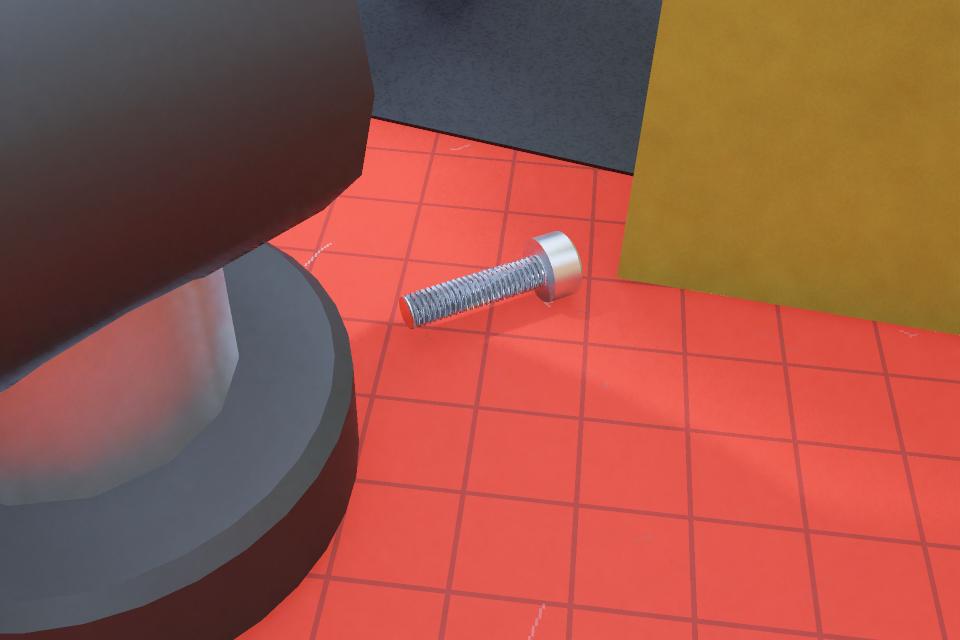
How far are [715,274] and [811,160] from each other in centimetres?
4.6

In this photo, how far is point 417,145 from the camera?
0.359 m

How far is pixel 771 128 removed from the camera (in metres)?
0.267

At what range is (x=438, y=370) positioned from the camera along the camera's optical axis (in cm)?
28.5

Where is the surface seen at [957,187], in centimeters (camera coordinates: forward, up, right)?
(26.7, 3.4, 12.1)

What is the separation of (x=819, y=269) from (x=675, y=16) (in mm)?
87

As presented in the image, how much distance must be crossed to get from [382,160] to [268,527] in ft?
0.561

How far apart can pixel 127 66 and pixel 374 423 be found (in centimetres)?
13.6

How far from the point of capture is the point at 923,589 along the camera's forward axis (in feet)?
0.790

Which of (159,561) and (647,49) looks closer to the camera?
(159,561)

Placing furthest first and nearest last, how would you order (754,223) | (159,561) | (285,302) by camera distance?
(754,223) → (285,302) → (159,561)

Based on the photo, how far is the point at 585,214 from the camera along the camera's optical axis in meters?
0.335

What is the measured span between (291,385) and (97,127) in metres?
0.091

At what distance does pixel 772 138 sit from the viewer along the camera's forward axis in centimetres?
26.9

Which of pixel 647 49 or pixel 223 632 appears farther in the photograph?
pixel 647 49

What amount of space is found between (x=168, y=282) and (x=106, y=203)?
26mm

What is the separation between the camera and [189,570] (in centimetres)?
20.1

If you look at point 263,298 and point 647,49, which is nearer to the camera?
point 263,298

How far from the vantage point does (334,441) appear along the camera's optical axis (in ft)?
0.742

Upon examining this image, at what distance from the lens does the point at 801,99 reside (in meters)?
0.260

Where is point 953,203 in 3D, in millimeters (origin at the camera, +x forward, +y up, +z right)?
(270, 30, 122)

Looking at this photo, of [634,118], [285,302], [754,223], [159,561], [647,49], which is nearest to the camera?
[159,561]

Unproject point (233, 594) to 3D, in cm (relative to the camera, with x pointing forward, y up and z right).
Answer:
(21.2, -5.5, -5.0)
